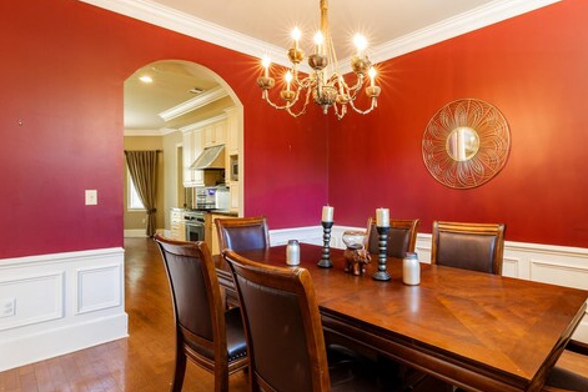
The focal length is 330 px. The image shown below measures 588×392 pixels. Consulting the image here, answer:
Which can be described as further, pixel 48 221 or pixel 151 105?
pixel 151 105

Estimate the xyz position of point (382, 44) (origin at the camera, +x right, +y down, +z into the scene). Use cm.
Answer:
(100, -169, 355)

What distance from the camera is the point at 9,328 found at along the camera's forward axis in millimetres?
2544

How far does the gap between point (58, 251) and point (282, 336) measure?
2.38 meters

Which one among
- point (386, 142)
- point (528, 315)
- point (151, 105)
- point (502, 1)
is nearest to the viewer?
point (528, 315)

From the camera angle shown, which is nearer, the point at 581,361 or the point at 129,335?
the point at 581,361

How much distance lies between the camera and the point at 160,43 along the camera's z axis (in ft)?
10.4

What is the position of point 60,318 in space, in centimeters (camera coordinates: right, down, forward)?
(-173, 92, 271)

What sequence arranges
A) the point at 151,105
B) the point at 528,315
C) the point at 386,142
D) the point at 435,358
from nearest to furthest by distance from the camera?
the point at 435,358 < the point at 528,315 < the point at 386,142 < the point at 151,105

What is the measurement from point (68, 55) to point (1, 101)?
1.83ft

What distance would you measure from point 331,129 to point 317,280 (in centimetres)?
298

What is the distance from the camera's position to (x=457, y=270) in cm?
178

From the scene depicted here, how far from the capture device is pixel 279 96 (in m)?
3.94

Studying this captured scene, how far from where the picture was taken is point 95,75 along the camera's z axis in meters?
2.86

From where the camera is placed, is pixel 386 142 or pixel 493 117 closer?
pixel 493 117

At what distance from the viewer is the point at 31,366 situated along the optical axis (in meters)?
2.53

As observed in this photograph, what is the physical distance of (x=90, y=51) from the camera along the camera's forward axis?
2838mm

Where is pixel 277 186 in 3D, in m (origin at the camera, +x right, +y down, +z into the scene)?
(-0.17, -0.11, 3.93)

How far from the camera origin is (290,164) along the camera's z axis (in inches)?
159

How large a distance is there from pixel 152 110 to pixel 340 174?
4.48m

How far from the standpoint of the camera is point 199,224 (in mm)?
6116

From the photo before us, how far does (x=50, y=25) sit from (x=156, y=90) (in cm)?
288

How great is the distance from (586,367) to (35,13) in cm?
465
